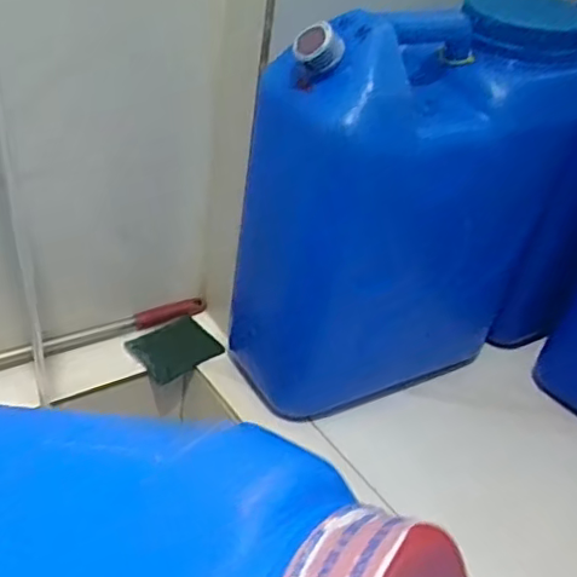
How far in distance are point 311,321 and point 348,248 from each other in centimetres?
9.0

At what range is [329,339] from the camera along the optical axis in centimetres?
69.9

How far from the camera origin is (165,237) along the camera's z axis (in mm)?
842

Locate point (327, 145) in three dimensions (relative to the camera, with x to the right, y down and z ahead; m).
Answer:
(0.033, -0.125, 0.623)

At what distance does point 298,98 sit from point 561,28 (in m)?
0.273

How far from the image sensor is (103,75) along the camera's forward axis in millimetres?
752

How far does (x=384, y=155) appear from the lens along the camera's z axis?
2.031 ft

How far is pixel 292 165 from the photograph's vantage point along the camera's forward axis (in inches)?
25.85

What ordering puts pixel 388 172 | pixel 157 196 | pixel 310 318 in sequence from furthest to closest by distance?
pixel 157 196 → pixel 310 318 → pixel 388 172

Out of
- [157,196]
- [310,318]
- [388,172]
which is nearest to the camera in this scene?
[388,172]

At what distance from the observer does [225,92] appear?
0.800m

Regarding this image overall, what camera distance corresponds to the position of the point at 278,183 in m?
0.676

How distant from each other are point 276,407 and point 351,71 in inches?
14.84

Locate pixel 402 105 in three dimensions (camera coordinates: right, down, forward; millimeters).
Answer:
(94, -152, 600)

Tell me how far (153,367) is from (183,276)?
13.2 centimetres

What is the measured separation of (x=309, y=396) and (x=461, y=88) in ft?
1.119

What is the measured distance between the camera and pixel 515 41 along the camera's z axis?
2.224ft

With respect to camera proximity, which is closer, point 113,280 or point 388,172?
point 388,172

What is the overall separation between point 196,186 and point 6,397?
33.1cm

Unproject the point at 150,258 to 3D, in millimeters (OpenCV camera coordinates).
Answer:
(-170, -37, 847)

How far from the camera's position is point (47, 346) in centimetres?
83.0

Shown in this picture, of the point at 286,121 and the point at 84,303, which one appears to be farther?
the point at 84,303

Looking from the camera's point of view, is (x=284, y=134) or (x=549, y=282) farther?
(x=549, y=282)
